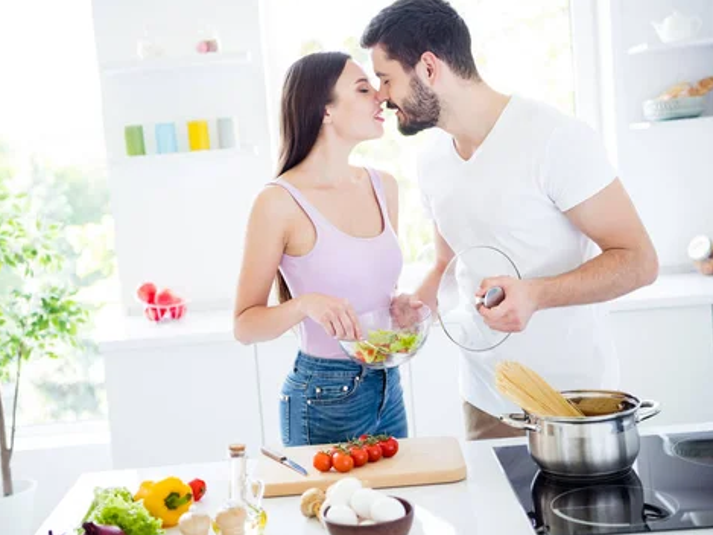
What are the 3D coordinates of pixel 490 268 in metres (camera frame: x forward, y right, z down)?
(1.96, 0.29, 0.00)

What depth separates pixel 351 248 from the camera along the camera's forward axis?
2232 mm

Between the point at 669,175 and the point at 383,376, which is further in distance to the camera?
the point at 669,175

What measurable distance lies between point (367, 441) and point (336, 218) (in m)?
0.68

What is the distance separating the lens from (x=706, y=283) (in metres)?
3.52

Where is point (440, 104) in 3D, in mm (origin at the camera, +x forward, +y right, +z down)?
(2189, 200, -391)

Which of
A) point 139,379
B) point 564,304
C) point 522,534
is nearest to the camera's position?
point 522,534

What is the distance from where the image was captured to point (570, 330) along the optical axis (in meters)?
2.15

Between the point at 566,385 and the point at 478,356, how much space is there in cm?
22

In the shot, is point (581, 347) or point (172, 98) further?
point (172, 98)

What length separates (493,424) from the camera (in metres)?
2.24

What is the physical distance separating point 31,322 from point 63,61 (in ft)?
4.19

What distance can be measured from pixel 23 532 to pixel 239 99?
1.91m

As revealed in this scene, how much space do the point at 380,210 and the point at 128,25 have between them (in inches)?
76.5

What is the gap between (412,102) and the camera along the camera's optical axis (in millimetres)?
2218

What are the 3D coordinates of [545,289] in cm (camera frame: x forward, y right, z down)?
(191, 39, 5)

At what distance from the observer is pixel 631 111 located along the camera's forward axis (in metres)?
3.86

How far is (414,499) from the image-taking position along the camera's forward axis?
1.61 meters

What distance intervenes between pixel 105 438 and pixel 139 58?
5.29ft

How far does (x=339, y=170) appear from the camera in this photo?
7.81 feet

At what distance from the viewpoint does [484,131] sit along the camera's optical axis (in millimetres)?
2180

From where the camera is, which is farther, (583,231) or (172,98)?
(172,98)

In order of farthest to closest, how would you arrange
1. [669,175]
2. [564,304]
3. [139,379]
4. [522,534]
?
1. [669,175]
2. [139,379]
3. [564,304]
4. [522,534]
